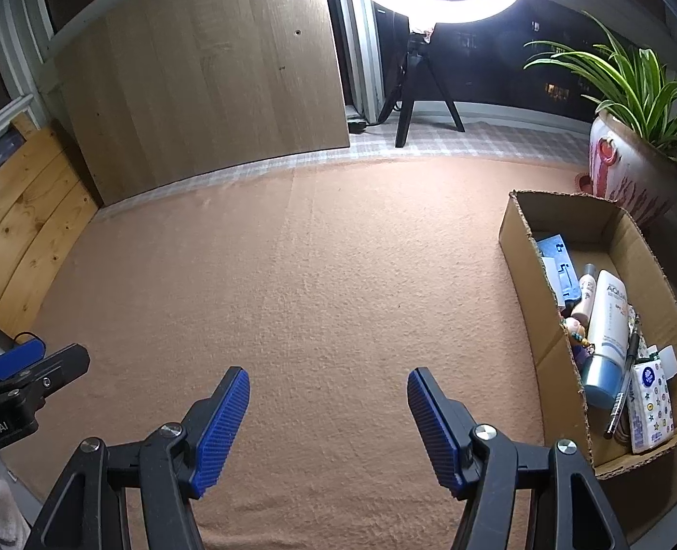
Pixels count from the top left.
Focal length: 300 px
Input: Depth comparison between the tan cloth-covered tabletop at [302, 274] and the spot at [294, 146]: which is farther?
Output: the spot at [294, 146]
Input: The spot at [355, 48] — depth? [centimeters]
Output: 40.8cm
Input: From the viewpoint of this shot, is the cardboard box at [519, 230] under 10cm away?
Output: no
Input: Which has the larger depth value, the spot at [129, 239] or the spot at [218, 356]?
Output: the spot at [129, 239]
Input: What is the direct line distance between the cardboard box at [519, 230] and the wooden board at [210, 76]? [centimeters]
Output: 48.5cm
